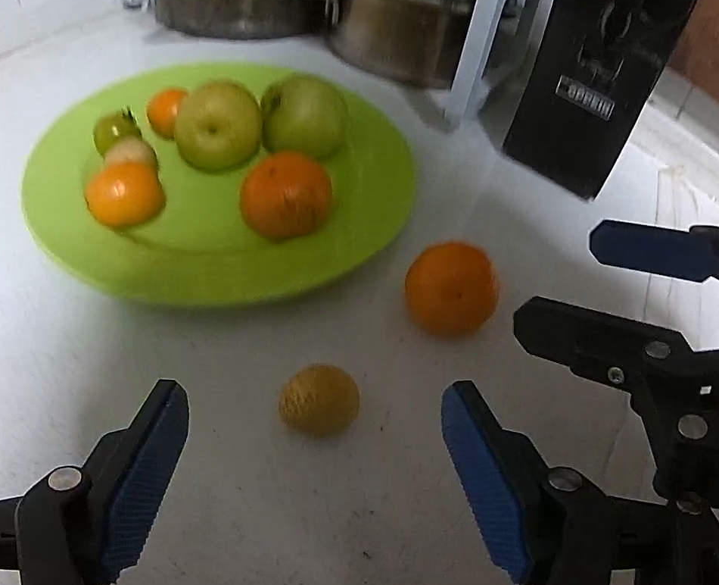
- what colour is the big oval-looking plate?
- it's a bright lime green.
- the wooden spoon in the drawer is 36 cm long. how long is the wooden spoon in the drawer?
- 36 cm
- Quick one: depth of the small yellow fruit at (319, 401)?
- 15.7 centimeters
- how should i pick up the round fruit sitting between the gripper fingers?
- close the fingers around it slowly and grip it gently so it doesn't get squashed or roll off.
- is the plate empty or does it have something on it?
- it has fruit on it
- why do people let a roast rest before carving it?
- resting helps the meat hold on to its juices, so less runs out when you slice it.
